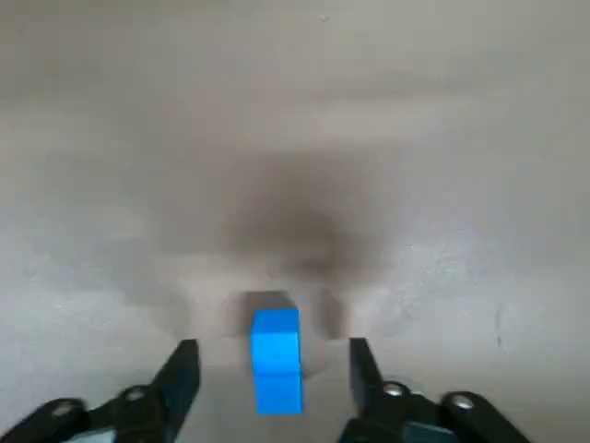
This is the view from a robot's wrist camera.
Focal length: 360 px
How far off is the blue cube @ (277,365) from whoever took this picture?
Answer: 0.14 m
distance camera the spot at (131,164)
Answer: 0.15 m
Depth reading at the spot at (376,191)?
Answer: 0.15 m
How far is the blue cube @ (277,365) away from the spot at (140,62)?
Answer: 0.13 m
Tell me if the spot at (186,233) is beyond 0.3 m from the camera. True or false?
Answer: false
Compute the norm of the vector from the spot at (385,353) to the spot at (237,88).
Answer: 0.13 m
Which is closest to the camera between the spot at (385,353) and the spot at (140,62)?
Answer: the spot at (140,62)
